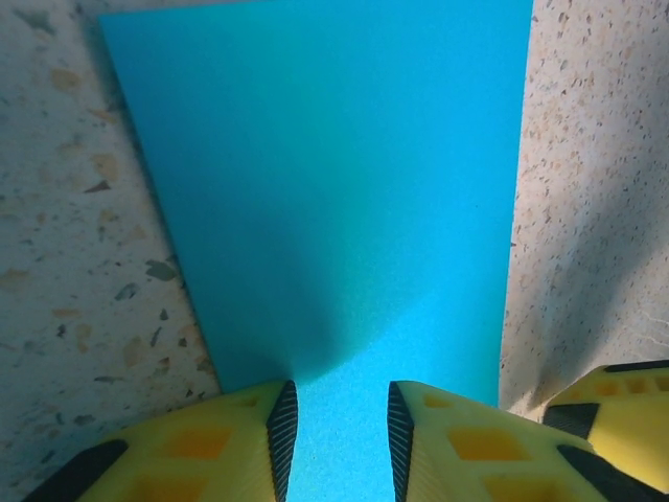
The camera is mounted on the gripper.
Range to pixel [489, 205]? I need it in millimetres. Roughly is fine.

I'd say 118 millimeters.

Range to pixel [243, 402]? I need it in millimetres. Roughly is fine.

I'd say 76 millimeters.

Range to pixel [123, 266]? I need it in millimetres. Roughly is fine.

I'd say 63 millimeters.

